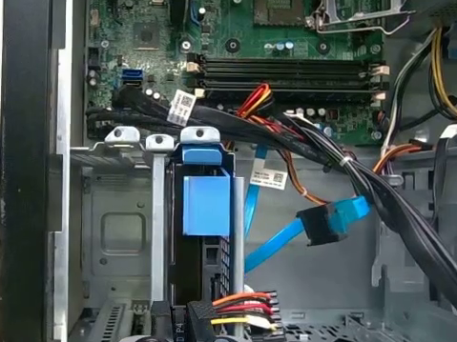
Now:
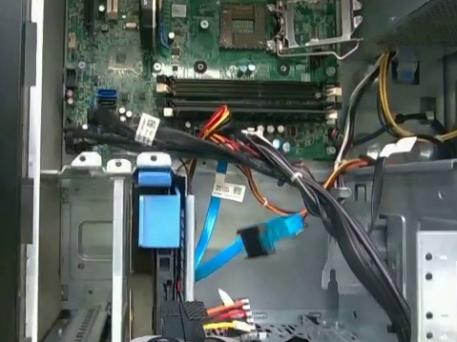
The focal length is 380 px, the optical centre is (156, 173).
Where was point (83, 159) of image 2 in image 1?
[118, 134]
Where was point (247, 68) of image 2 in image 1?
[284, 46]
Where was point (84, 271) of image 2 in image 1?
[106, 266]
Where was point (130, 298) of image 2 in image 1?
[172, 294]
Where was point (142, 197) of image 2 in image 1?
[187, 178]
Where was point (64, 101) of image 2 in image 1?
[85, 83]
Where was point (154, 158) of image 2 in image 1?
[200, 133]
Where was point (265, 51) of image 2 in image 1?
[303, 28]
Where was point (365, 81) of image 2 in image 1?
[414, 59]
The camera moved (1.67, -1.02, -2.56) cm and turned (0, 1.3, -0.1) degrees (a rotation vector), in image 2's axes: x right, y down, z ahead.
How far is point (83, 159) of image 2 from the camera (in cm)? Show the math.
Match in image 1: (118, 134)
Lens distortion: small
With the camera's turn undone = (118, 134) rotated by (0, -1.3, 0.1) degrees = (109, 134)
Disparity in x = 109 - 83 = 26 px
Pixels from centre = 109 - 156 = -47 px
Depth = (focal length · move right - pixels from centre · move ahead) / disparity = (380 · 1.67 - (-47) · (-2.56)) / 26 = (634.6 - 120.32) / 26 = 514.28 / 26 = 19.8 cm
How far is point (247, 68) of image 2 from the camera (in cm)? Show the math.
Match in image 1: (284, 46)
Lens distortion: small
With the camera's turn undone = (284, 46) rotated by (0, -1.3, 0.1) degrees = (275, 47)
Disparity in x = 275 - 247 = 28 px
Pixels from centre = 275 - 156 = 119 px
Depth = (focal length · move right - pixels from centre · move ahead) / disparity = (380 · 1.67 - 119 · (-2.56)) / 28 = (634.6 - (-304.64)) / 28 = 939.24 / 28 = 33.5 cm
